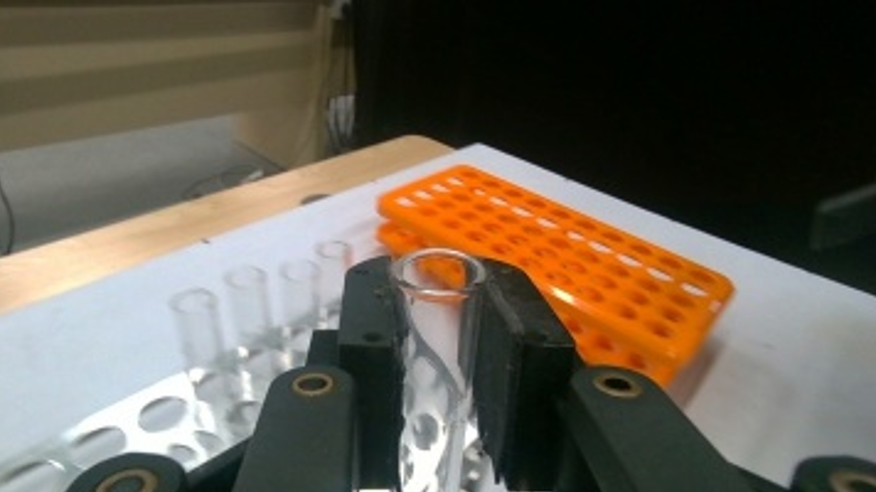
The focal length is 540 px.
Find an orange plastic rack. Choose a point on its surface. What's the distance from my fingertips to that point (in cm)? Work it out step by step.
Where the fingertips would meet: pixel (423, 304), depth ≈ 11.2 cm
Orange plastic rack: pixel (638, 301), depth ≈ 34.9 cm
Ahead = object depth - fingertip depth = 34.9 - 11.2 = 23.7 cm
Right of the fingertips ≈ 16.2 cm
Down from the fingertips ≈ 0.2 cm
Distance = √(ahead² + right² + down²) = √(23.7² + 16.2² + 0.2²) = 28.7 cm
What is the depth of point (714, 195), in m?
1.02
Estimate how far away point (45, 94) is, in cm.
130.4
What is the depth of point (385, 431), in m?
0.08
